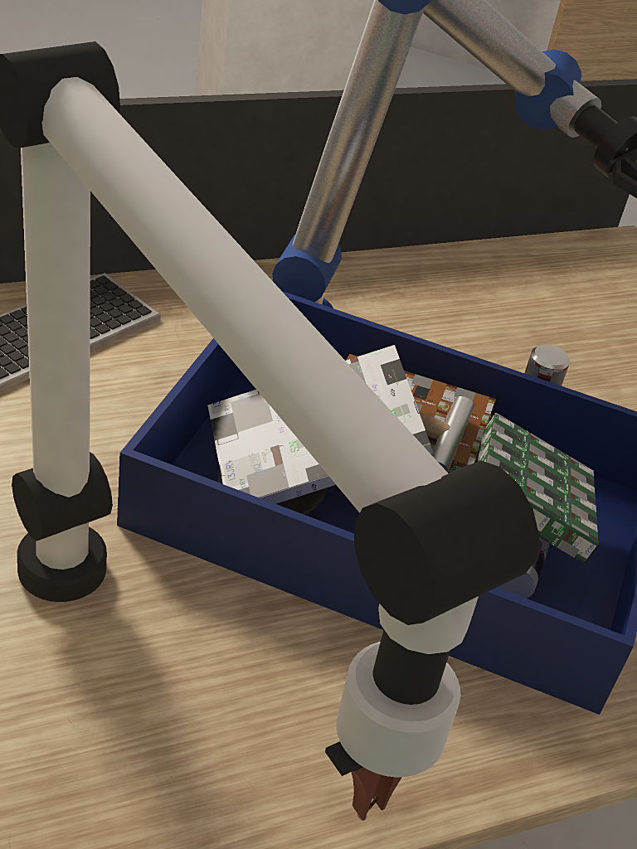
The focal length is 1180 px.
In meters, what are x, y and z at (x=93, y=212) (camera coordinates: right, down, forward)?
(-0.343, -0.323, 1.794)

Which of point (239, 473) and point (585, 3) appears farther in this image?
point (585, 3)

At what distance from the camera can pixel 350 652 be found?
132.2 centimetres

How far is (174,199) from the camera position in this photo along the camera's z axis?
2.818ft

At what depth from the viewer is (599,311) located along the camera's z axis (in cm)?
192.3

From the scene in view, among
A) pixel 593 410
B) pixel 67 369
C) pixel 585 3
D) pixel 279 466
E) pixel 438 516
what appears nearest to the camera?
pixel 438 516

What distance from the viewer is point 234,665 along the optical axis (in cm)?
128.6

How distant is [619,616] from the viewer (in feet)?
4.45

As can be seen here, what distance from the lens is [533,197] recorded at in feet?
6.89

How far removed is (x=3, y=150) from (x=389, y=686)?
3.851ft

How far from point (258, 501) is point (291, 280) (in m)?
0.47

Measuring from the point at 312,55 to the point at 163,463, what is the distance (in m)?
2.70

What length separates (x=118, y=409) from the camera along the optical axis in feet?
5.17

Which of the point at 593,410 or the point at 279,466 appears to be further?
the point at 593,410

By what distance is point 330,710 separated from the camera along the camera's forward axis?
1.26m

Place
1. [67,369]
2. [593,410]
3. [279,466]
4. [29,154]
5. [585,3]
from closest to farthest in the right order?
[29,154] → [67,369] → [279,466] → [593,410] → [585,3]

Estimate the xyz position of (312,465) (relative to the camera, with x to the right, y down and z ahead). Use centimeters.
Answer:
(-0.7, 4.9, 139.7)

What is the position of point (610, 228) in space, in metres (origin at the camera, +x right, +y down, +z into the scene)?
(0.529, -0.356, 2.137)

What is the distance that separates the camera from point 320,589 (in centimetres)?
135.1

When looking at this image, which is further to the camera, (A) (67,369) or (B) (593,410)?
(B) (593,410)

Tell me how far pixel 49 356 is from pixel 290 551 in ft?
1.22

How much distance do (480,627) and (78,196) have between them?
2.074 feet

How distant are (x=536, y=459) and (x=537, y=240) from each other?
760 millimetres
